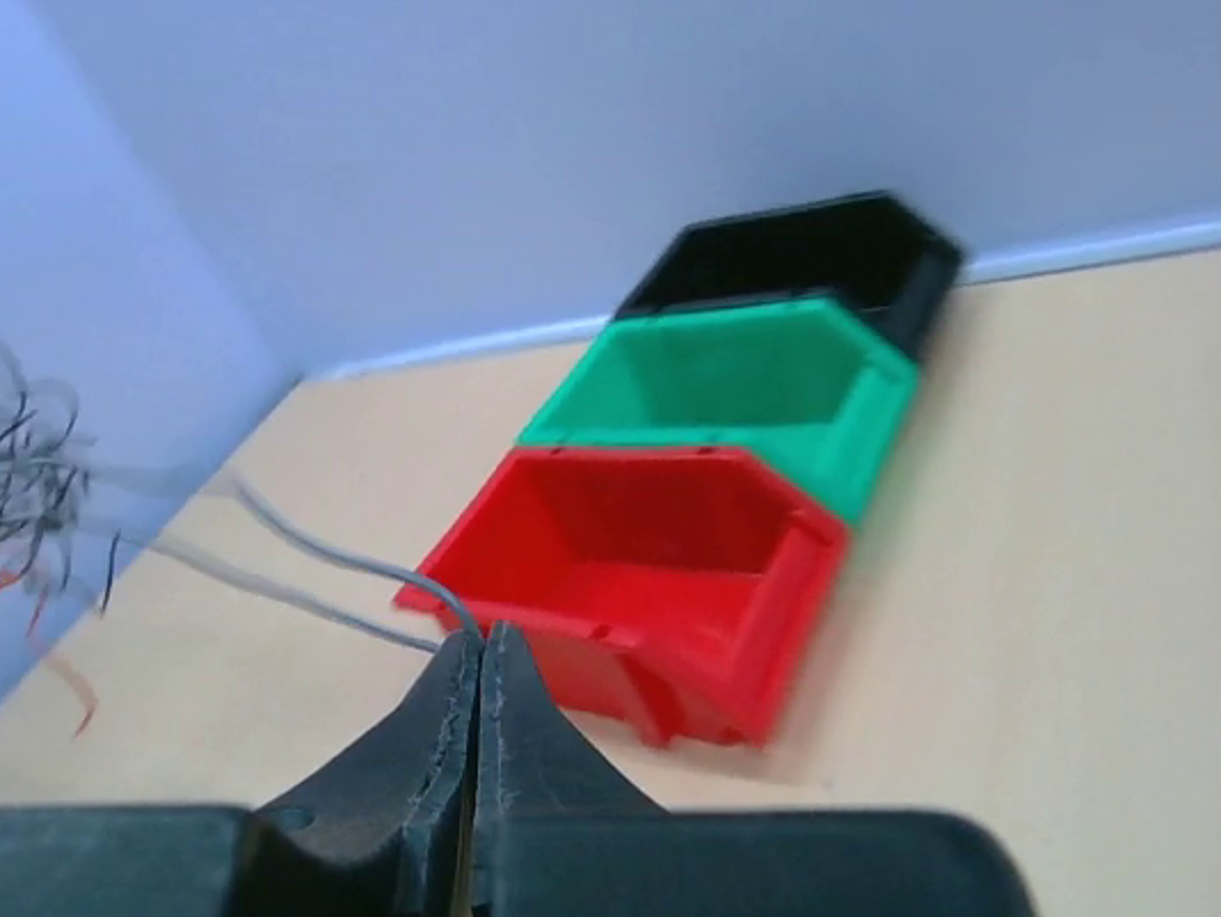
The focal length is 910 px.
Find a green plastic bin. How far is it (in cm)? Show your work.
Location: (796, 385)
Edge pixels: (588, 352), (897, 425)
Span in the image = sqrt((897 - 588)**2 + (425 - 352)**2) = 318 px
Real span ~ 18.0 cm
Distance from the camera = focal length * real span / span in the image = 910 * 18.0 / 318 = 51.5 cm
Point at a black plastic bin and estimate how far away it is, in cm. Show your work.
Location: (863, 252)
Edge pixels: (670, 244), (953, 285)
Span in the image = sqrt((953 - 670)**2 + (285 - 244)**2) = 286 px
Real span ~ 17.8 cm
Distance from the camera = focal length * real span / span in the image = 910 * 17.8 / 286 = 56.6 cm
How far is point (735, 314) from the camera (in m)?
0.50
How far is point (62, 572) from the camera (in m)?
0.80
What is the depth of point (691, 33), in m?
0.56
